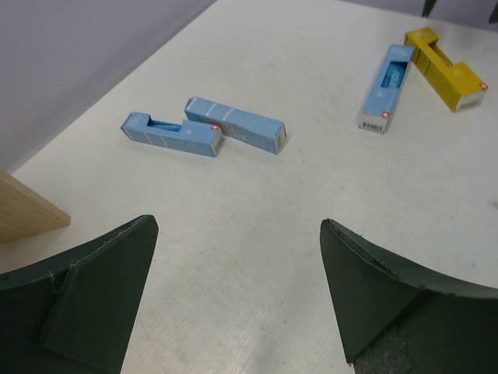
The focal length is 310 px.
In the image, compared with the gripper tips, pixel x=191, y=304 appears lower.
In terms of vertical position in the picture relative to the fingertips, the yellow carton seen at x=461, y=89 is further up.
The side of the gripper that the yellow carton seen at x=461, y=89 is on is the right.
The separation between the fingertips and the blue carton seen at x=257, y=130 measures 12 inches.
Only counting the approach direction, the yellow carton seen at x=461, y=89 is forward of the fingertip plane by 12 inches.
